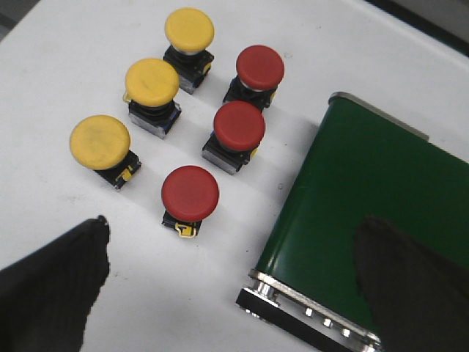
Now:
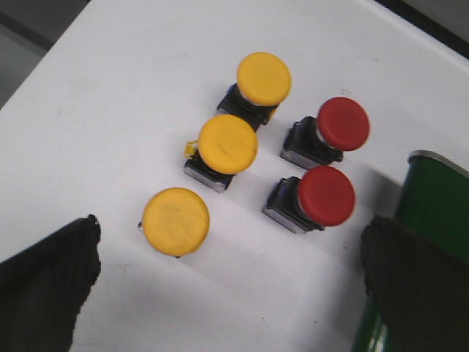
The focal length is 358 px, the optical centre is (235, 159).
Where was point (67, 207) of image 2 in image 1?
[25, 147]
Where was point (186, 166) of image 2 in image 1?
[130, 113]
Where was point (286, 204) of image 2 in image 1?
[213, 142]
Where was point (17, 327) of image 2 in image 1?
on the gripper
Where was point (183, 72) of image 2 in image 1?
[135, 37]
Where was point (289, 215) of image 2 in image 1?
[217, 152]
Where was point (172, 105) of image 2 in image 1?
[123, 65]
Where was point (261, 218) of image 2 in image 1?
[200, 162]
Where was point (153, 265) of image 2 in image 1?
[99, 198]
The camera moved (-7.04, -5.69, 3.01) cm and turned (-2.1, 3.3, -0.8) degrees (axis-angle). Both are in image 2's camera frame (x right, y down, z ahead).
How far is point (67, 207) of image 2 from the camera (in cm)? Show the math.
In image 1: (25, 147)
Lens distortion: small
Without the rotation = (25, 147) rotated by (2.1, -3.3, 0.8) degrees = (-4, 130)
Disparity in y = 130 - 207 = -77 px
Pixels from centre = 130 - 159 = -29 px
Depth = (focal length × move down - pixels from centre × move ahead) / disparity = (358 × (-5.69) - (-29) × 3.01) / (-77) = (-2037.02 - (-87.29)) / (-77) = -1949.73 / (-77) = 25.3 cm
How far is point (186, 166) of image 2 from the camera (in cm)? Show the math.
In image 1: (130, 113)
Lens distortion: small
Without the rotation = (130, 113) rotated by (2.1, -3.3, 0.8) degrees = (107, 97)
Disparity in x = 107 - 186 = -79 px
Pixels from centre = 107 - 235 = -128 px
Depth = (focal length × move right - pixels from centre × move ahead) / disparity = (358 × (-7.04) - (-128) × 3.01) / (-79) = (-2520.32 - (-385.28)) / (-79) = -2135.04 / (-79) = 27.0 cm
